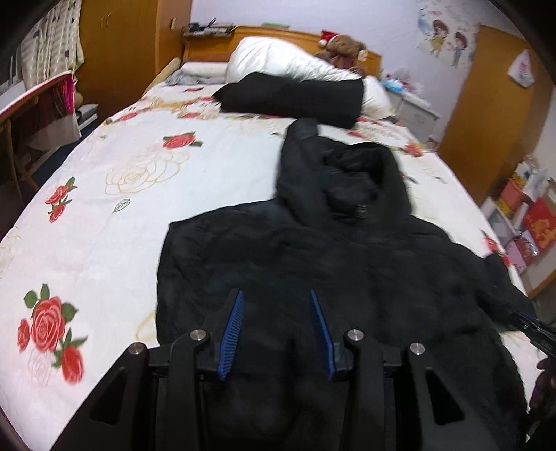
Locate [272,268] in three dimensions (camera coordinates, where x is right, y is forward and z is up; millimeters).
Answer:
(-2, 196, -27)

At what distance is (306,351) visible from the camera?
0.16m

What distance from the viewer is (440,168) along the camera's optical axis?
65.2cm

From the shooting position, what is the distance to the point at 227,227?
20.4 cm

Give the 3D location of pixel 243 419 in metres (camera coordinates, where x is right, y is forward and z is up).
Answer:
(-0.024, 0.116, -0.135)

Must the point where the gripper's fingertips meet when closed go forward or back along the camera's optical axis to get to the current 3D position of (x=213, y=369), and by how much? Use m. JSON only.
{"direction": "back", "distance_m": 0.065}

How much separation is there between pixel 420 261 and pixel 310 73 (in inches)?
37.09

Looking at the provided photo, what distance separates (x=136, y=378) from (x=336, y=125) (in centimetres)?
82.1

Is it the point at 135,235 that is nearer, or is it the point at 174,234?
the point at 174,234

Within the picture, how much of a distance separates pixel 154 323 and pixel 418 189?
641 millimetres

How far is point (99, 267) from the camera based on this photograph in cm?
21.7

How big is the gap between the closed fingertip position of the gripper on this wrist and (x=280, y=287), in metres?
0.06

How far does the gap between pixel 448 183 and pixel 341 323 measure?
822 mm

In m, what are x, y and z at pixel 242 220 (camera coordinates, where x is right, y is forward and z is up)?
(-0.033, 0.215, 0.019)

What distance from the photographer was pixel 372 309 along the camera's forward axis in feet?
0.60

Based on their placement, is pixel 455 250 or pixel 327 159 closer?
pixel 455 250

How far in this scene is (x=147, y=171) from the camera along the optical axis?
1.204ft

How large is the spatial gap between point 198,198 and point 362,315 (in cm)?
29.0

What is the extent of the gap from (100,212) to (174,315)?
0.916ft

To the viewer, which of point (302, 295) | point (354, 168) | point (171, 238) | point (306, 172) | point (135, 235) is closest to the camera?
point (302, 295)

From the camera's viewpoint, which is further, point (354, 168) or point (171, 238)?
point (354, 168)

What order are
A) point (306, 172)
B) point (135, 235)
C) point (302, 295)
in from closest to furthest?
point (302, 295)
point (135, 235)
point (306, 172)

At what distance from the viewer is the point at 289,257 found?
204 mm

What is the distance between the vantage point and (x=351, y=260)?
8.56 inches

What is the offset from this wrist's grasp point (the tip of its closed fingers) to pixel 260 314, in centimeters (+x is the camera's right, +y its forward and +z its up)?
(-1.2, 4.1, -2.9)

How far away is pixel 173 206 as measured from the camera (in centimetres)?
31.0

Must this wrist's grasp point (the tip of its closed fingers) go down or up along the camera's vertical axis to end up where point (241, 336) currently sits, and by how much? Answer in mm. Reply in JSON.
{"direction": "down", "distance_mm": 46}
